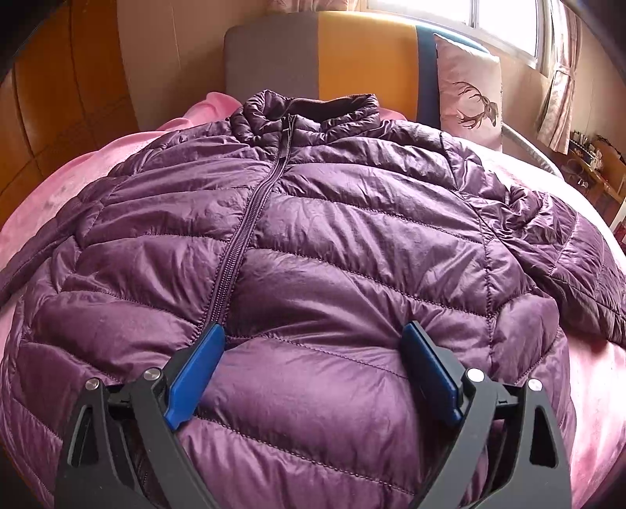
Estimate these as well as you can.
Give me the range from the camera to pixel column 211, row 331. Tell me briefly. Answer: 95 mm.
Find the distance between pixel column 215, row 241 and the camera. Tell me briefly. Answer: Somewhere near 136 mm.
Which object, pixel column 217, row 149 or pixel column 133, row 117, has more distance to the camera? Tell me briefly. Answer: Farther: pixel column 133, row 117
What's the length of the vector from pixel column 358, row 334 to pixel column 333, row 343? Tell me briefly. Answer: Around 12 mm, point to point.
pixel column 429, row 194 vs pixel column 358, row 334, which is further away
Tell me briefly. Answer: The farther one is pixel column 429, row 194.
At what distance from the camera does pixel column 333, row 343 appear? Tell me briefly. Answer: Looks like 104 mm.
